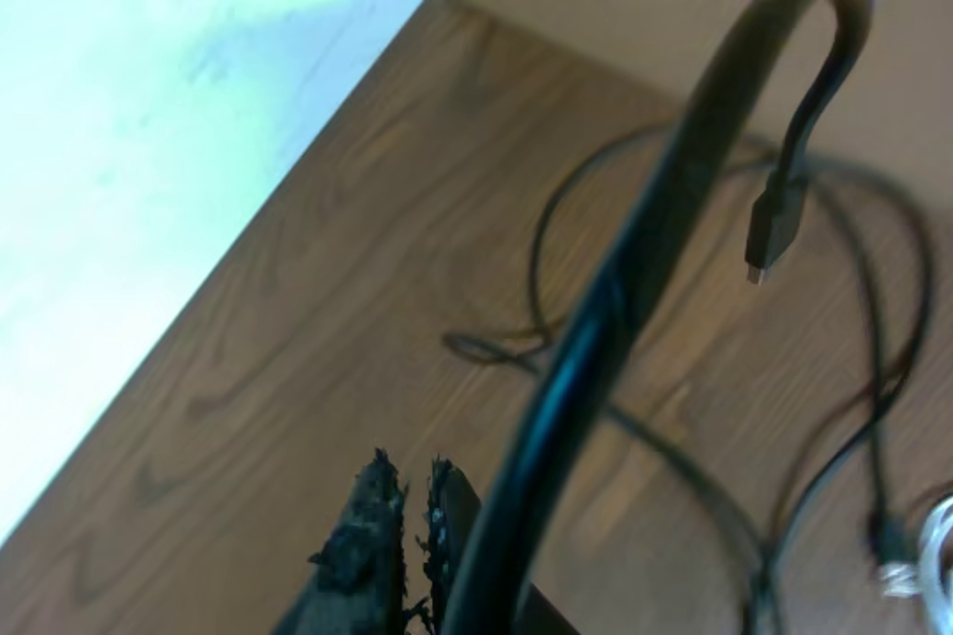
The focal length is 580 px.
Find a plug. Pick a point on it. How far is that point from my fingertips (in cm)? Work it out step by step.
Where the fingertips would meet: pixel (397, 524), depth: about 9.5 cm
Plug: pixel (779, 205), depth: about 34.1 cm
Forward = object depth - fingertip depth = 34.1 - 9.5 = 24.6 cm
Right of the fingertips: about 22.8 cm
Down from the fingertips: about -10.0 cm
Distance = sqrt(forward^2 + right^2 + down^2) = sqrt(24.6^2 + 22.8^2 + (-10.0)^2) = 35.0 cm
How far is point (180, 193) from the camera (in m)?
0.42
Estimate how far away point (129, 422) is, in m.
0.47
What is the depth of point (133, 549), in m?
0.44
